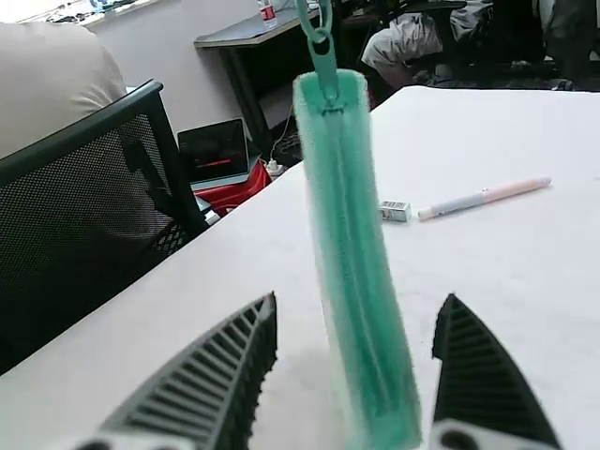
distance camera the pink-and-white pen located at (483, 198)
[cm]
45.2cm
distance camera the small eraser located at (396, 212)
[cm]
47.3cm
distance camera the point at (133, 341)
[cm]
45.1cm
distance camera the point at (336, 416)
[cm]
30.9cm
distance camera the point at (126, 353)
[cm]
44.0cm
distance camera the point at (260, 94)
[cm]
217.4cm
